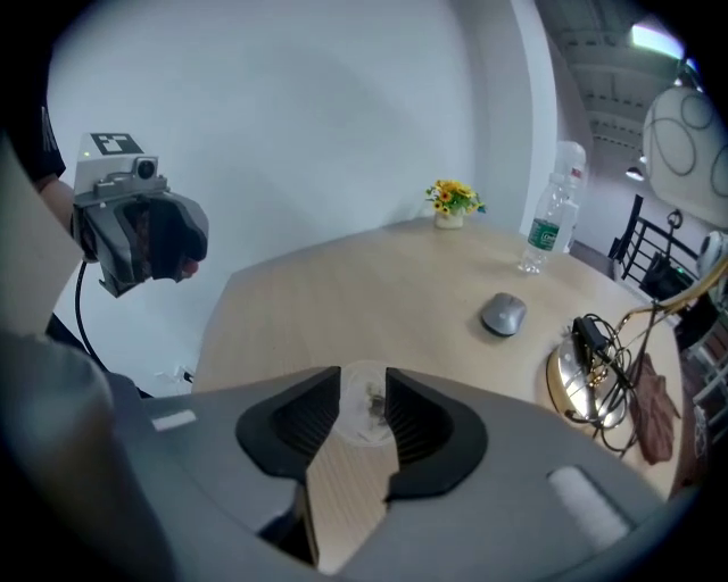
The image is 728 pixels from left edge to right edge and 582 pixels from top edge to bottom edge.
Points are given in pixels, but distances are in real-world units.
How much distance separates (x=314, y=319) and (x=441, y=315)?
22.1 centimetres

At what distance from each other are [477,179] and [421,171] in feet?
1.31

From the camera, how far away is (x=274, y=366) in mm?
228

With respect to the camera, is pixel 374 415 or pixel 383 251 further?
pixel 383 251

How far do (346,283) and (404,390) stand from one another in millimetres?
309

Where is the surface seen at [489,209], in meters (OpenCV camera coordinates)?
(0.725, -0.455, 0.824)

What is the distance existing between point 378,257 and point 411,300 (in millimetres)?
191

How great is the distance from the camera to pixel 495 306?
241 millimetres

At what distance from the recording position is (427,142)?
552mm

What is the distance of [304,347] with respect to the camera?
0.831 ft

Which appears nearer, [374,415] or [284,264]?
[374,415]

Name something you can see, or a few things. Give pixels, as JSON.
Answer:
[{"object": "clear plastic cup", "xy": [362, 407]}]

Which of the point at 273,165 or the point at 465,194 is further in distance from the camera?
the point at 465,194

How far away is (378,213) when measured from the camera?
64.3cm

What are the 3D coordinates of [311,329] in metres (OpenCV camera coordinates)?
(-0.093, 0.072, 0.283)

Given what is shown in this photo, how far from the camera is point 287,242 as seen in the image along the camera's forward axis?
0.56 meters

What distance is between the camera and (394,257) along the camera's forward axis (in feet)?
1.47

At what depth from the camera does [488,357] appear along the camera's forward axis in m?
0.19
